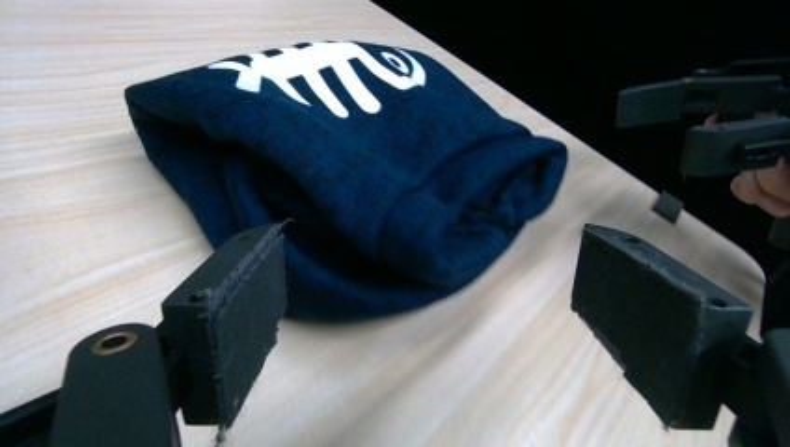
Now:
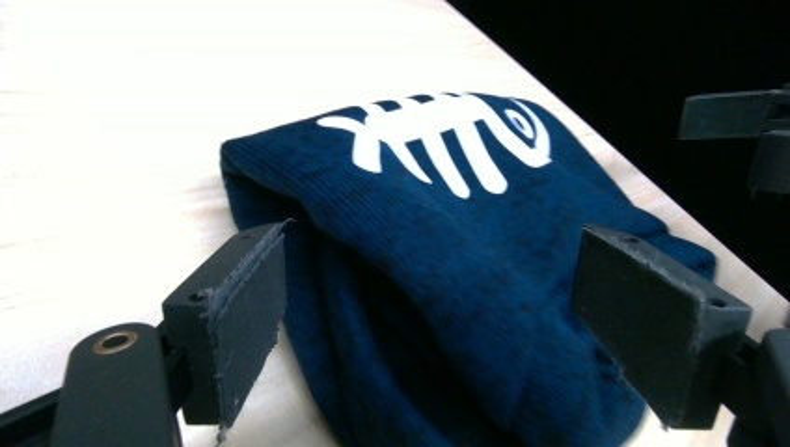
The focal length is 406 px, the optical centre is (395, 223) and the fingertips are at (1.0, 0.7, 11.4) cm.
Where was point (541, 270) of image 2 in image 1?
[414, 165]
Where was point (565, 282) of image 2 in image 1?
[435, 171]
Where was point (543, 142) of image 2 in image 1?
[418, 76]
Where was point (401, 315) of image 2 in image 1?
[292, 198]
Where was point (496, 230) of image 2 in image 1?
[374, 139]
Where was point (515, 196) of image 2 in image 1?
[389, 113]
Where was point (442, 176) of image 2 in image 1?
[323, 102]
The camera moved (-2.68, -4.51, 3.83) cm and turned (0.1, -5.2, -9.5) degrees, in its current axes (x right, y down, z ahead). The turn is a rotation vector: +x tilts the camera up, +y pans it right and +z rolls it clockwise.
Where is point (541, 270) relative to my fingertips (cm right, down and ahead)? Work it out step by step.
Same point in image 1: (414, 165)
Lens distortion: small
Without the rotation = (414, 165) rotated by (-0.1, 5.2, 9.5) degrees = (460, 172)
Parallax in y = 172 - 270 = -98 px
Pixels from centre = 172 - 223 = -51 px
Depth = (focal length * move down - pixels from centre * move ahead) / parallax = (406 * (-4.51) - (-51) * 3.83) / (-98) = (-1831.06 - (-195.33)) / (-98) = -1635.73 / (-98) = 16.7 cm
Right of the camera = (x - centre x) * depth / focal length = (541 - 395) * 16.7 / 406 = 6.0 cm
Down from the camera = (y - centre y) * depth / focal length = (270 - 223) * 16.7 / 406 = 1.9 cm
Offset = (right, down, depth) - fingertips = (6.0, 1.9, 16.7) - (1.0, 0.7, 11.4) = (5.0, 1.2, 5.3) cm
Between the fingers? no
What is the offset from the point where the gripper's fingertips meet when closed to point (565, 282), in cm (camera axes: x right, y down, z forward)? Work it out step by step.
Same point in image 1: (435, 171)
Lens distortion: small
Without the rotation = (435, 171) rotated by (-0.1, 5.2, 9.5) degrees = (481, 181)
Parallax in y = 181 - 282 = -101 px
Pixels from centre = 181 - 223 = -42 px
Depth = (focal length * move down - pixels from centre * move ahead) / parallax = (406 * (-4.51) - (-42) * 3.83) / (-101) = (-1831.06 - (-160.86)) / (-101) = -1670.2 / (-101) = 16.5 cm
Right of the camera = (x - centre x) * depth / focal length = (565 - 395) * 16.5 / 406 = 6.9 cm
Down from the camera = (y - centre y) * depth / focal length = (282 - 223) * 16.5 / 406 = 2.4 cm
Offset = (right, down, depth) - fingertips = (6.9, 2.4, 16.5) - (1.0, 0.7, 11.4) = (5.9, 1.7, 5.1) cm
Between the fingers? no
